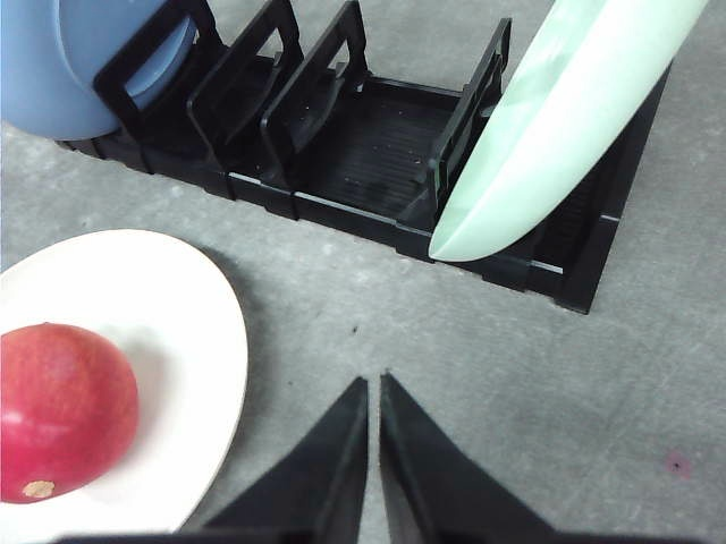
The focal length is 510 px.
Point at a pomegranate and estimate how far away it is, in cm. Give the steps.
Location: (69, 401)
Opposite edges: (69, 325), (69, 491)
Apparent span = 491 − 325 = 166 px
Physical span ≈ 7.4 cm
Distance from the camera = focal length × physical span / apparent span = 510 × 7.4 / 166 = 22.7 cm
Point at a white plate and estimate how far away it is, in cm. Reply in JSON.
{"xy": [140, 288], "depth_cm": 31.5}
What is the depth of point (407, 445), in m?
0.089
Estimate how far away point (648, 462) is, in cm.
22.3
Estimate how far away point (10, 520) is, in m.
0.262
